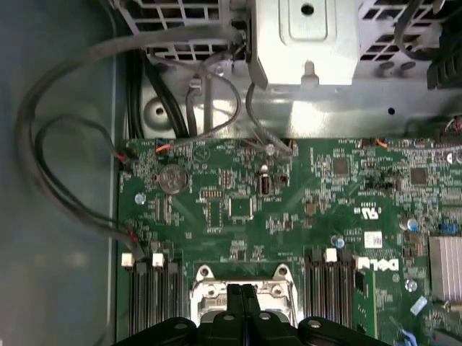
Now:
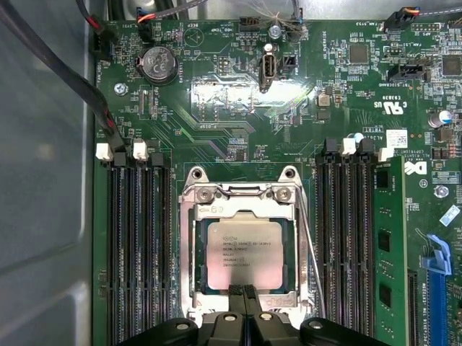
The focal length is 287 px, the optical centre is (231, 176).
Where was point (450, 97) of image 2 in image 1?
[417, 204]
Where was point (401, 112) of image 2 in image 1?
[376, 216]
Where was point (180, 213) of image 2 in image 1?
[190, 306]
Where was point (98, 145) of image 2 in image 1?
[123, 254]
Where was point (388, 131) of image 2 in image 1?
[365, 233]
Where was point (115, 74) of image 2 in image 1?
[135, 185]
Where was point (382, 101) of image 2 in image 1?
[360, 208]
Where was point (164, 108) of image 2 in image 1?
[176, 214]
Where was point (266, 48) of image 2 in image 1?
[262, 169]
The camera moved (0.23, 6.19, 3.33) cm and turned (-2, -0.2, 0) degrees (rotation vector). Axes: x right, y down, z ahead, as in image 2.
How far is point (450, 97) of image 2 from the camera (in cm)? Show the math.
Same point in image 1: (417, 204)
Lens distortion: small
Without the rotation = (417, 204) rotated by (2, 0.2, 0) degrees = (418, 194)
Disparity in y = 194 - 97 = 97 px
Pixels from centre = 194 - 176 = 18 px
Depth = (focal length * move down - pixels from centre * move ahead) / disparity = (287 * 6.19 - 18 * 3.33) / 97 = (1776.53 - 59.94) / 97 = 1716.59 / 97 = 17.7 cm
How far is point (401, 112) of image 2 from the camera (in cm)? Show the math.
Same point in image 1: (376, 216)
Lens distortion: small
Without the rotation = (376, 216) rotated by (2, 0.2, 0) degrees = (377, 206)
Disparity in y = 206 - 112 = 94 px
Pixels from centre = 206 - 176 = 30 px
Depth = (focal length * move down - pixels from centre * move ahead) / disparity = (287 * 6.19 - 30 * 3.33) / 94 = (1776.53 - 99.9) / 94 = 1676.63 / 94 = 17.8 cm
